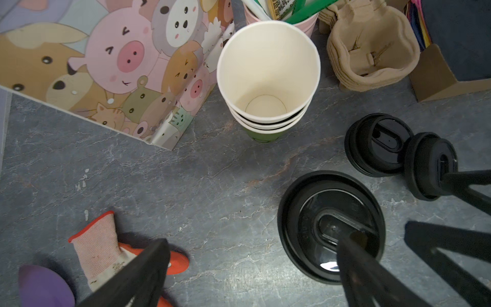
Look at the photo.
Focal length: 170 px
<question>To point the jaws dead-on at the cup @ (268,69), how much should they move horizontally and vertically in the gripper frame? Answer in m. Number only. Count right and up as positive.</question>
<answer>0.023, 0.077</answer>
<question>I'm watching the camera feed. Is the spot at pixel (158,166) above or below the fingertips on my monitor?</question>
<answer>Above</answer>
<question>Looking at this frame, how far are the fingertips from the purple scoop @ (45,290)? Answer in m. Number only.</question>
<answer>0.377</answer>
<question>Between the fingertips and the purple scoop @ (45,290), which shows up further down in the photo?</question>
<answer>The purple scoop @ (45,290)</answer>
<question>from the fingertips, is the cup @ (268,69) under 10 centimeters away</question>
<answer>No</answer>
